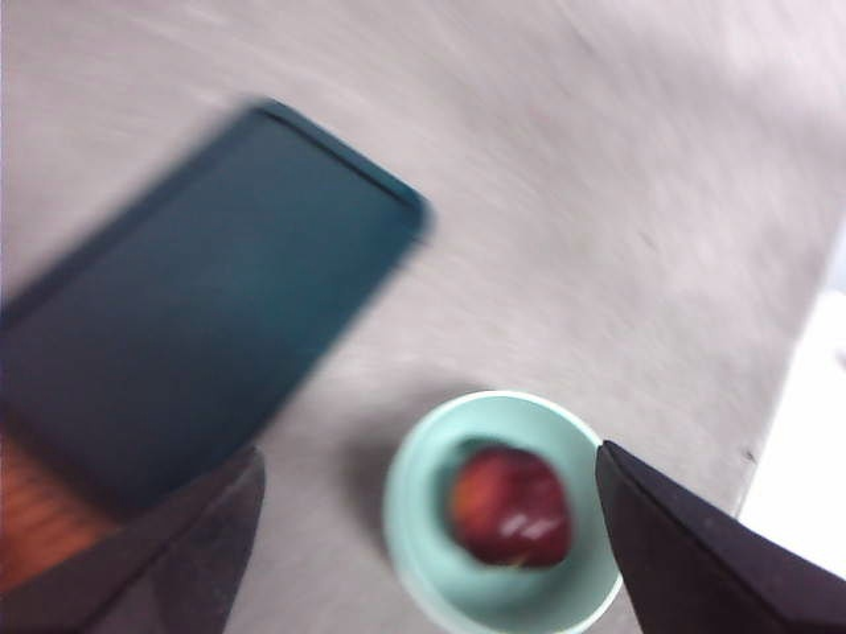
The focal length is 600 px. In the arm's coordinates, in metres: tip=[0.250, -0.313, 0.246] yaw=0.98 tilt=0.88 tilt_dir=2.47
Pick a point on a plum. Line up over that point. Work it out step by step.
Plum: at (514, 505)
Going straight down, the gripper lands at: (395, 582)
Error right in the picture ~ 0.057 m
Error up in the picture ~ 0.031 m
Picture right, in the arm's axes = (cos(yaw), sin(yaw)) = (cos(0.98), sin(0.98)) = (0.557, 0.830)
Picture up, in the arm's axes = (-sin(yaw), cos(yaw)) = (-0.830, 0.557)
Move = error right * picture right + error up * picture up = 0.057 * (0.557, 0.830) + 0.031 * (-0.830, 0.557) = (0.006, 0.065) m
Goal = tip + move = (0.250, -0.313) + (0.006, 0.065) = (0.256, -0.248) m
Length of the move = sqrt(0.006**2 + 0.065**2) = 0.065 m
Lined up before moving (within 0.02 m)? 0.065 >= 0.02, so no
